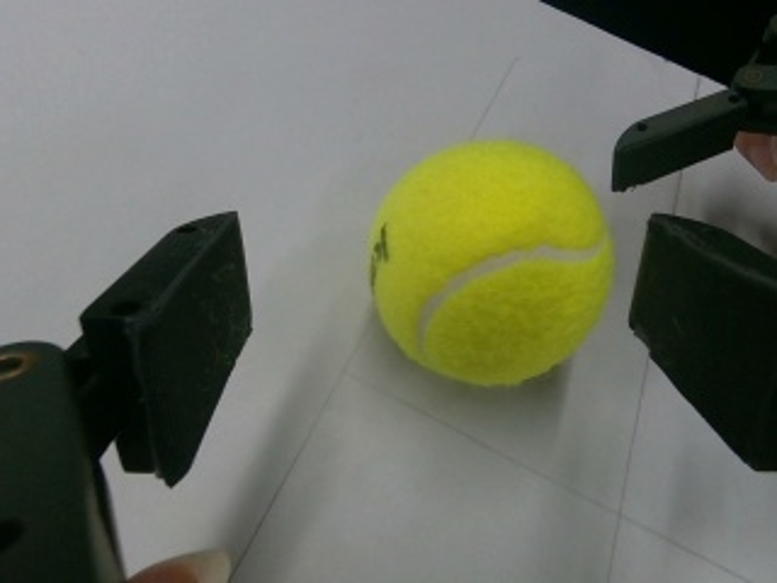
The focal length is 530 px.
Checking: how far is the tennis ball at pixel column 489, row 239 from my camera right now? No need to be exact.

Its depth is about 5in.

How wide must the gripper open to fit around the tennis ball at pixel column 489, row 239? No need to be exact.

Roughly 2in.

